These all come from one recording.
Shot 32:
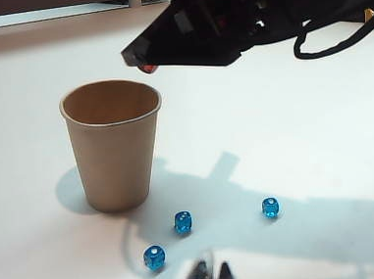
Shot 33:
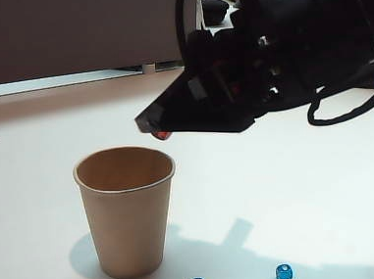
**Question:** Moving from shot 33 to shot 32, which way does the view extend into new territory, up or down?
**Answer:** down

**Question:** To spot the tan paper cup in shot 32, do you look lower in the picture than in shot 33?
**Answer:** no

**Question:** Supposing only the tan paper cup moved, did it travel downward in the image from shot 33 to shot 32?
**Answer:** no

